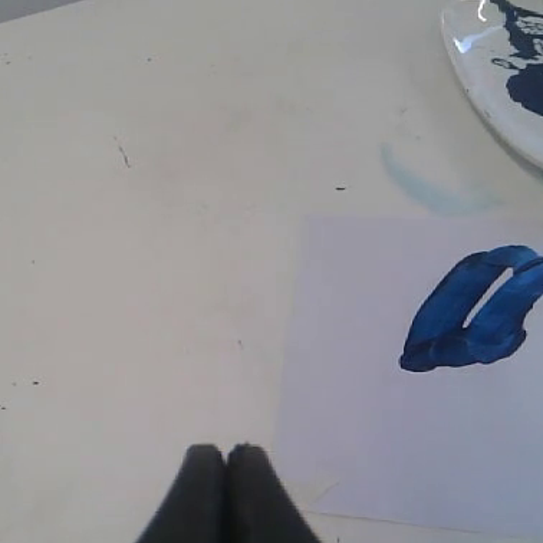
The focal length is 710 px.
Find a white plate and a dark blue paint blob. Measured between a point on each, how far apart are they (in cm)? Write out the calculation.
White plate: at (474, 32), depth ≈ 56.0 cm
Dark blue paint blob: at (440, 341), depth ≈ 39.6 cm
Difference in the image plane ≈ 24.8 cm
Depth difference = 56.0 − 39.6 = 16.4 cm
Straight-line distance = √(difference in the image plane² + depth difference²) = √(24.8² + 16.4²) = 29.7 cm
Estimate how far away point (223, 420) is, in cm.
38.1
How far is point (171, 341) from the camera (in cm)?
42.2
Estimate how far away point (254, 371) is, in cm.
40.0
